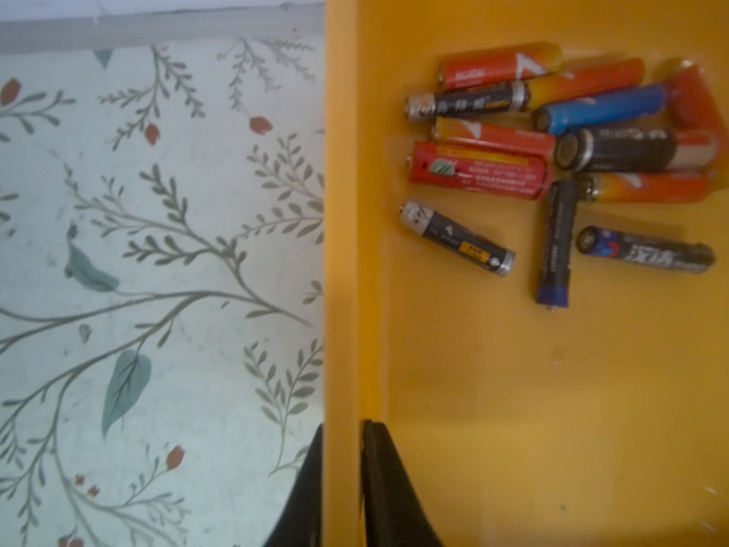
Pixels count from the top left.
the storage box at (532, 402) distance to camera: 11.6 cm.
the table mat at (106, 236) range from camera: 11.7 cm.
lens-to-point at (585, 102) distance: 11.4 cm.
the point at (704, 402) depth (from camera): 11.8 cm.
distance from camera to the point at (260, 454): 11.6 cm.
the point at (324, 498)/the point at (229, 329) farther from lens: The point at (229, 329).
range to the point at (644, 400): 11.7 cm.
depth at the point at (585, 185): 11.3 cm.
